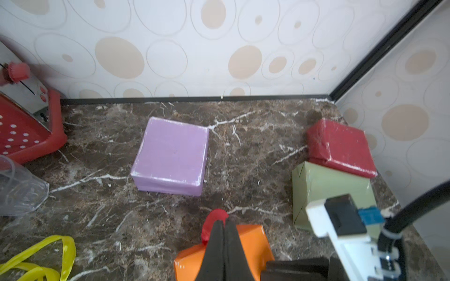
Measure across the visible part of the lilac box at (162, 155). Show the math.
True size ≈ 13.3 cm
Opposite edges: (138, 152), (205, 162)
Size in the image = √((205 - 138)² + (162 - 152)²) = 68 px
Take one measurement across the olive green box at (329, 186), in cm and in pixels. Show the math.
True size ≈ 17.2 cm
Opposite edges: (292, 201), (358, 176)
Size in the image = √((358 - 292)² + (201 - 176)²) = 71 px
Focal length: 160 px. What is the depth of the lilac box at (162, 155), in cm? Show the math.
Distance from the camera = focal length × true size / size in the image = 160 × 13.3 / 68 = 31.3 cm
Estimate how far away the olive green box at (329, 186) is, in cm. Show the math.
Distance from the camera = focal length × true size / size in the image = 160 × 17.2 / 71 = 38.8 cm
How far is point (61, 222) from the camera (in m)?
0.297
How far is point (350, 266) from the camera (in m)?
0.152
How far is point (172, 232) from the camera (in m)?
0.320
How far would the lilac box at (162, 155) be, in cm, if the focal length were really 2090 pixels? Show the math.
Distance from the camera = focal length × true size / size in the image = 2090 × 13.3 / 68 = 408.8 cm
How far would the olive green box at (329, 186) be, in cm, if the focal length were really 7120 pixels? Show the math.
Distance from the camera = focal length × true size / size in the image = 7120 × 17.2 / 71 = 1724.8 cm
